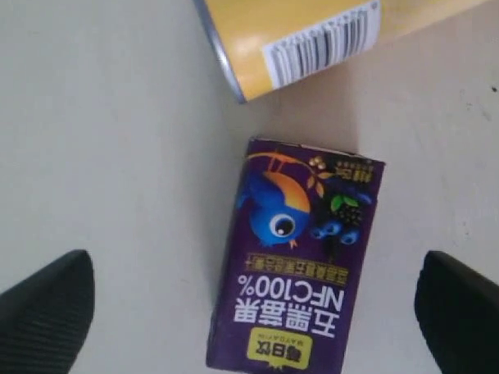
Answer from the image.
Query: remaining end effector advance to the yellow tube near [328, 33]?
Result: 23 mm
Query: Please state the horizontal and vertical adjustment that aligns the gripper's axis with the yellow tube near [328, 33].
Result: right 20 mm, then up 68 mm
